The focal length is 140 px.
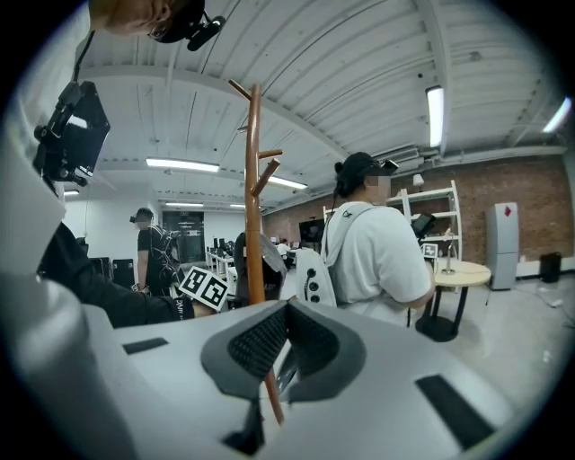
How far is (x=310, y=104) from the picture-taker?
4.450 feet

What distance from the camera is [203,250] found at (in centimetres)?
449.3

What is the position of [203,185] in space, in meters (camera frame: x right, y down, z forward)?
(-2.386, -1.258, 3.305)

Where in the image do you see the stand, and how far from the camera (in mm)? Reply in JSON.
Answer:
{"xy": [253, 179], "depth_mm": 279}

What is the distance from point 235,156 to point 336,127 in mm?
1877

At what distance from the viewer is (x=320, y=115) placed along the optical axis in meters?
1.538

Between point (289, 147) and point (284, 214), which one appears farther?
point (284, 214)

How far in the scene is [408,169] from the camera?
240.2 centimetres

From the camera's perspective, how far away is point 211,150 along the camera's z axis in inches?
80.14

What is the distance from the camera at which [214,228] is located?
4.534 meters

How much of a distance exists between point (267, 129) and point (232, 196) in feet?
10.275

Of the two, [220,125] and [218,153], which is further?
[218,153]

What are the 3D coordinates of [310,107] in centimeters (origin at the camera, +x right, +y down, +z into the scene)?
(27.4, -161.2, 140.0)

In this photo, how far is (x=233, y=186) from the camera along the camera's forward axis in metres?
3.660

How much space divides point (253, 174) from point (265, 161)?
276.4 cm

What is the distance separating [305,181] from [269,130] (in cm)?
226.4

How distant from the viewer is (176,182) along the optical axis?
283.9cm
